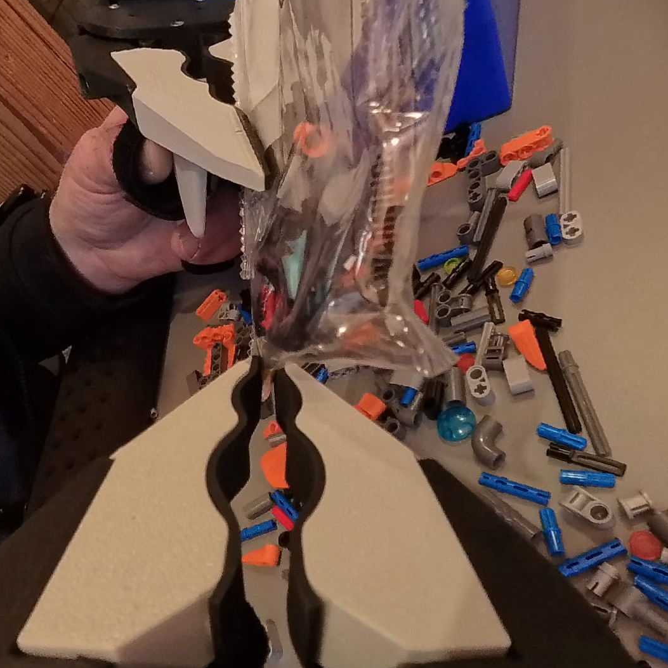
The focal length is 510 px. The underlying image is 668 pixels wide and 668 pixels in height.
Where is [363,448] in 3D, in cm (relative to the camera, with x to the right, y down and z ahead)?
(0.5, 2.3, 9.6)

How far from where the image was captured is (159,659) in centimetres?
5.7

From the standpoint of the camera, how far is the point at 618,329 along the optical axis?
8.21 inches

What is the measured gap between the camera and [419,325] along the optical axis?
0.115 meters

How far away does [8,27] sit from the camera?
2.090ft

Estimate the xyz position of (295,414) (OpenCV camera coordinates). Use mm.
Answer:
(-9, 19, 111)

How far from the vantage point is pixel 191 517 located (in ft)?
0.248

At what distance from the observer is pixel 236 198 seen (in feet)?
0.853

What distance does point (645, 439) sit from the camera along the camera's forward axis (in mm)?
181

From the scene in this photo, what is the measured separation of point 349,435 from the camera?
0.328 ft

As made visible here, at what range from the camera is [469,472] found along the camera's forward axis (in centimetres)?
20.2
